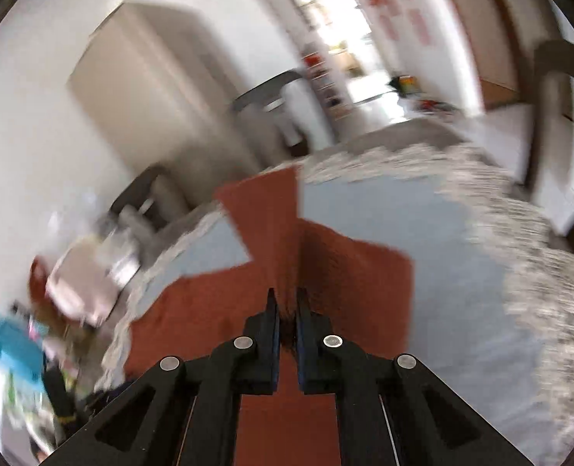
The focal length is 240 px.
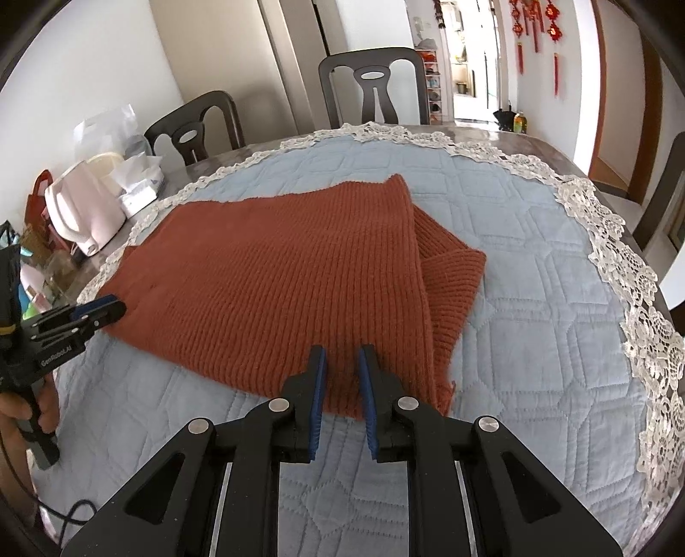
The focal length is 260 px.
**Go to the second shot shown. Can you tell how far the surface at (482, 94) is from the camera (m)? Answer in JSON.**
{"result_m": 2.73}

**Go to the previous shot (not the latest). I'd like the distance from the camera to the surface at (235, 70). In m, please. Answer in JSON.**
{"result_m": 1.47}

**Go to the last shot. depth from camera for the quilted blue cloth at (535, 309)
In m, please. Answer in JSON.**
{"result_m": 0.13}

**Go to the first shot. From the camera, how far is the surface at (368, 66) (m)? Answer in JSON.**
{"result_m": 3.17}

